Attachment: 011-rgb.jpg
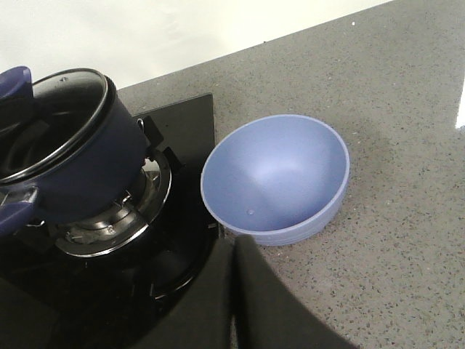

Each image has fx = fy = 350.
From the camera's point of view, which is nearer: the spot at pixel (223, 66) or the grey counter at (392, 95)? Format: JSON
{"answer": "grey counter at (392, 95)"}
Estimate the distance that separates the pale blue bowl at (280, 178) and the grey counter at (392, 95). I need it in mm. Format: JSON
{"answer_mm": 190}
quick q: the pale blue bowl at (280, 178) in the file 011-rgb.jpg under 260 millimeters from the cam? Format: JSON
{"answer": false}
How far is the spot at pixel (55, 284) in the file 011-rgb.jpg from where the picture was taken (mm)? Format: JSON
{"answer_mm": 425}
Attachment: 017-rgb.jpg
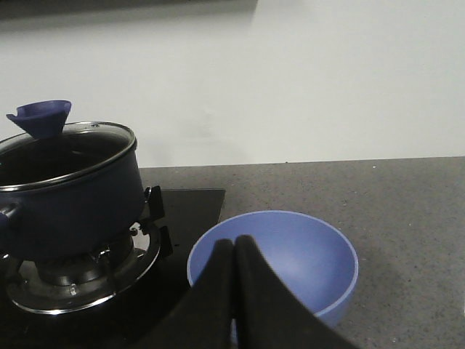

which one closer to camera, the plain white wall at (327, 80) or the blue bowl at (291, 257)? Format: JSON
{"answer": "blue bowl"}
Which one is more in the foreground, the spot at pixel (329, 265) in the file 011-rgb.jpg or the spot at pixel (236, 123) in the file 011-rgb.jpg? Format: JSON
{"answer": "spot at pixel (329, 265) in the file 011-rgb.jpg"}
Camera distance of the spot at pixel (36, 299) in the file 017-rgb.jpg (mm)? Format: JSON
{"answer_mm": 378}
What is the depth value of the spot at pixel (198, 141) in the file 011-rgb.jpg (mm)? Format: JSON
{"answer_mm": 515}
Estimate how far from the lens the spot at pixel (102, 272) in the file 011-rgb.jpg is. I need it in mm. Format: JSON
{"answer_mm": 417}
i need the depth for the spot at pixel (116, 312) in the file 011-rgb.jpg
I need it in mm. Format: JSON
{"answer_mm": 376}
